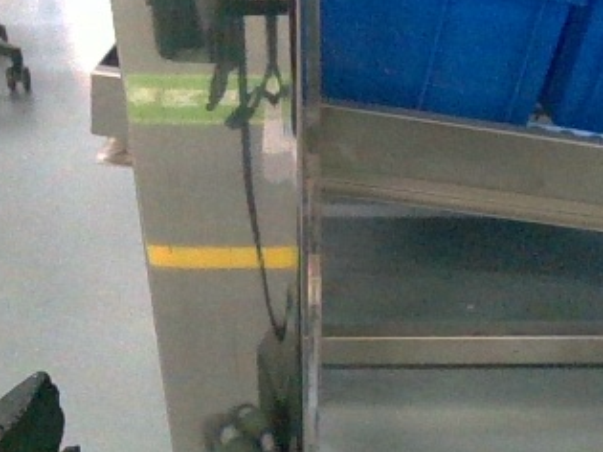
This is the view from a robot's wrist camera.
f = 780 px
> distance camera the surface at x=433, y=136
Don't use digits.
eight hundred twenty-four millimetres
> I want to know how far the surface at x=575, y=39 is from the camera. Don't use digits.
eight hundred thirty-one millimetres
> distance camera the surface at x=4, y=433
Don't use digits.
eighty-three millimetres
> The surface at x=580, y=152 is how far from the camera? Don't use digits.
eight hundred twenty-eight millimetres
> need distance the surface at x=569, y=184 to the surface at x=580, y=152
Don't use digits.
forty-one millimetres
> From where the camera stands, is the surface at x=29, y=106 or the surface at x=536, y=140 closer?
the surface at x=536, y=140
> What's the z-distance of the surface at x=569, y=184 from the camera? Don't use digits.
eight hundred fifty-one millimetres
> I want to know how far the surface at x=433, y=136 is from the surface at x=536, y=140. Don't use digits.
one hundred twelve millimetres
